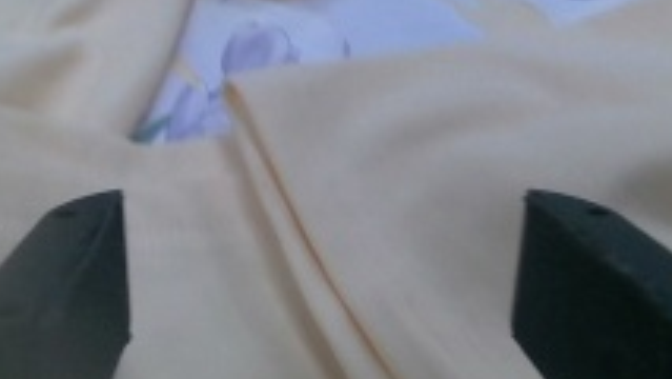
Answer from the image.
Along the viewing direction, how far away is the spot at (x=86, y=48) (cm)? Reply in plain English.
Answer:
Around 16.1 cm.
Do you think the spot at (x=518, y=364) or the spot at (x=364, y=276) is closer to the camera? Reply in plain English.
Answer:
The spot at (x=518, y=364) sits closer.
Depth reading at the spot at (x=500, y=197) (cm)? Reply in plain English.
Answer:
It's about 14.0 cm away.
camera to the spot at (x=241, y=219) distance pls
[cm] Reply in plain English.
Answer:
Estimated at 15.1 cm.
Is it more than 23 cm from the camera to the spot at (x=446, y=178)? Write 1 for yes and 0 for no.
Answer:
0
For this image, is the spot at (x=294, y=367) less than 10 cm away from the camera? Write 1 for yes and 0 for no.
Answer:
0
distance the spot at (x=446, y=178) and the spot at (x=241, y=219)
[cm] Reply in plain English.
Answer:
roughly 4.5 cm
